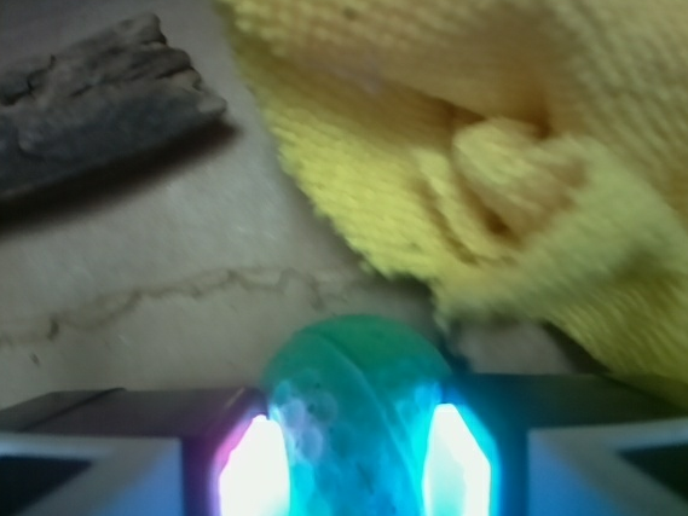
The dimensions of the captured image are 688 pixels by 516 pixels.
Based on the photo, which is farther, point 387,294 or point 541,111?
point 387,294

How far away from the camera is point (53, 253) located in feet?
0.238

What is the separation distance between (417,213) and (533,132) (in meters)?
0.020

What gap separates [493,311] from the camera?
65mm

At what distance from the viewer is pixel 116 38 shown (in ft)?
0.212

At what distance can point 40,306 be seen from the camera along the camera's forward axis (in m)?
0.071

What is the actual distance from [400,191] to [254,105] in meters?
0.038

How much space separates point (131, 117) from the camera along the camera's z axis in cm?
6.6

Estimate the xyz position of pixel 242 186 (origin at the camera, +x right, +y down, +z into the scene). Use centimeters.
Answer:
(-2.0, -1.4, 7.9)

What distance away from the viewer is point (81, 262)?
7.3 cm

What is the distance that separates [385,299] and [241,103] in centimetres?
4.9

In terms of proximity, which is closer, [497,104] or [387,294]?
[497,104]

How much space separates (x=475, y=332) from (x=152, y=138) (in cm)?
7.2

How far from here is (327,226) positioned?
81 millimetres

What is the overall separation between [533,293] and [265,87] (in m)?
0.049

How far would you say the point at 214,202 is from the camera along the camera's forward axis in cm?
7.8

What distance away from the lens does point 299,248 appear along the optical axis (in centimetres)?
8.0

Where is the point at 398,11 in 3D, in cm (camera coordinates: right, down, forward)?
(0.6, -2.8, 4.5)

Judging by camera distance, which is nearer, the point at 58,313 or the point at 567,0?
the point at 567,0

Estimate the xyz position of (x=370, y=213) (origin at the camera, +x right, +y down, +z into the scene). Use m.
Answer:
(0.004, -0.007, 0.063)

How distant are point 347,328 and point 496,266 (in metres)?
0.027
